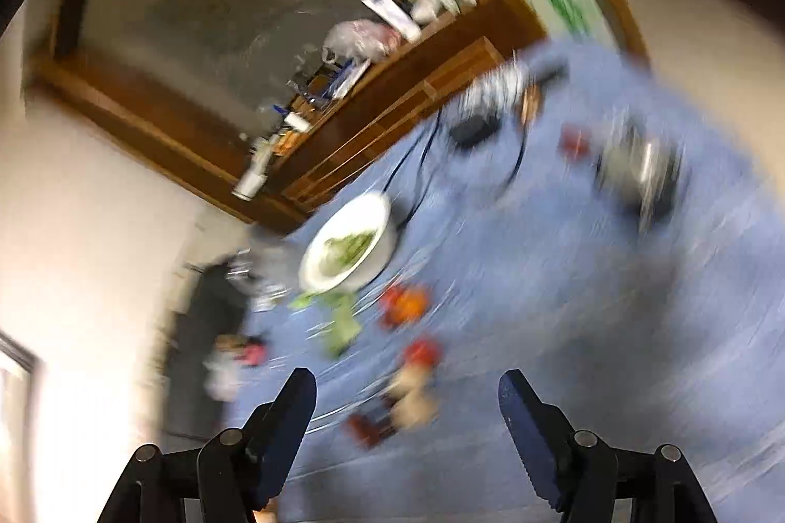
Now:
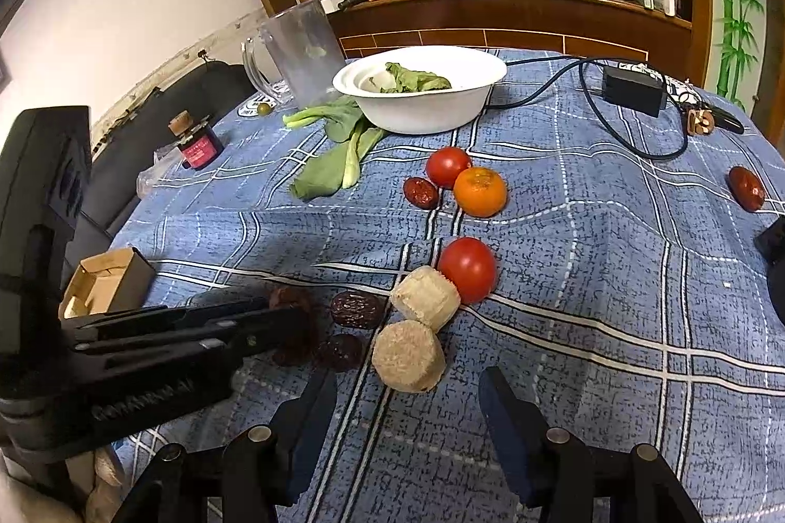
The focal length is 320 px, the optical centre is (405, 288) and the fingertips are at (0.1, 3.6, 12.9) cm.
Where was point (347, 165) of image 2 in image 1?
[348, 322]
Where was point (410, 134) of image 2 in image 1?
[368, 282]
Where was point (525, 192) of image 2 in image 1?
[434, 287]
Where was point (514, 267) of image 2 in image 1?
[446, 336]
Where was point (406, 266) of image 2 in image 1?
[396, 368]
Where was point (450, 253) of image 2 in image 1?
[412, 350]
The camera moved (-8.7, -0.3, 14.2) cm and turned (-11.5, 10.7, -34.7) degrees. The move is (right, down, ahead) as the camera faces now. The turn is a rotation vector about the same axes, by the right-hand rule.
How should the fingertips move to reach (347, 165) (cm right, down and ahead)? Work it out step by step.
Match in image 1: (348, 322)
Lens distortion: small
Without the rotation = (348, 322) rotated by (11.5, -10.7, 34.7) degrees = (296, 202)
Shift in x = 296 - 347 = -51 px
Pixels from centre = 296 - 405 = -109 px
Depth = (focal length · move right - pixels from centre · move ahead) / shift = (320 · (-8.7) - (-109) · 14.2) / (-51) = (-2784 - (-1547.8)) / (-51) = -1236.2 / (-51) = 24.2 cm
Right of the camera ≈ -4.7 cm
Down from the camera ≈ -9.9 cm
Offset = (right, down, depth) - fingertips = (-4.7, -9.9, 24.2) - (0.1, 3.6, 12.9) = (-4.8, -13.5, 11.3) cm
Between the fingers? no
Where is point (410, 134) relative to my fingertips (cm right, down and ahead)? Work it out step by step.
Match in image 1: (368, 282)
Lens distortion: small
Without the rotation = (368, 282) rotated by (11.5, -10.7, 34.7) degrees = (338, 179)
Shift in x = 338 - 410 = -72 px
Pixels from centre = 338 - 405 = -67 px
Depth = (focal length · move right - pixels from centre · move ahead) / shift = (320 · (-8.7) - (-67) · 14.2) / (-72) = (-2784 - (-951.4)) / (-72) = -1832.6 / (-72) = 25.5 cm
Right of the camera ≈ 0.4 cm
Down from the camera ≈ -13.4 cm
Offset = (right, down, depth) - fingertips = (0.4, -13.4, 25.5) - (0.1, 3.6, 12.9) = (0.3, -17.0, 12.6) cm
Between the fingers? no
